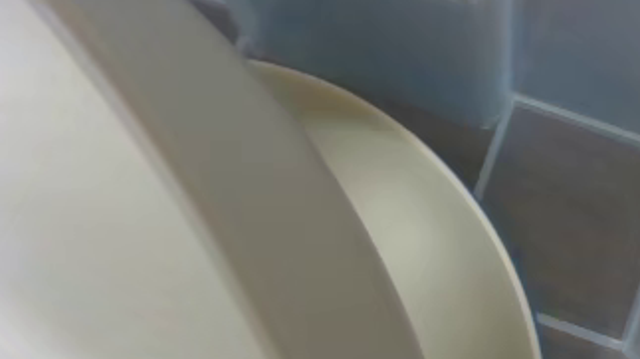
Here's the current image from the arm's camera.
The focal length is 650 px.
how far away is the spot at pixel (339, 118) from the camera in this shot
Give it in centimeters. 18.5 cm.
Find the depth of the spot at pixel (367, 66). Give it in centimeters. 23.3 cm.
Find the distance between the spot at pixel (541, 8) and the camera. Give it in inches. 9.5 in.
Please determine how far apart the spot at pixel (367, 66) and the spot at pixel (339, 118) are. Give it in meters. 0.054 m.
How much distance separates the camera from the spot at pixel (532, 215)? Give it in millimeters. 231 mm.
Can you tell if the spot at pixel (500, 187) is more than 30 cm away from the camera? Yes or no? No.
